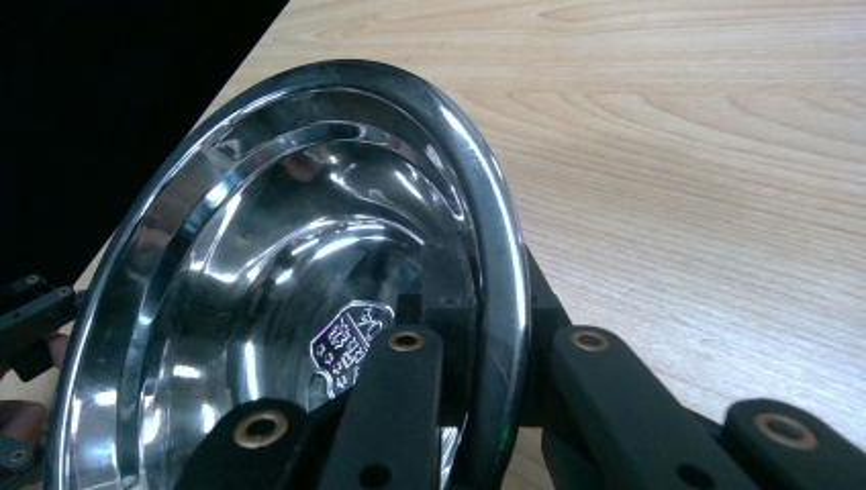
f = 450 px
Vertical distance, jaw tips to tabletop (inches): 2.0
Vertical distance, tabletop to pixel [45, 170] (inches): 1.6
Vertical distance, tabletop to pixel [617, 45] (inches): 0.0
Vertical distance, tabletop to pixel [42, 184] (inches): 1.4
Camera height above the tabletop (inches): 5.6
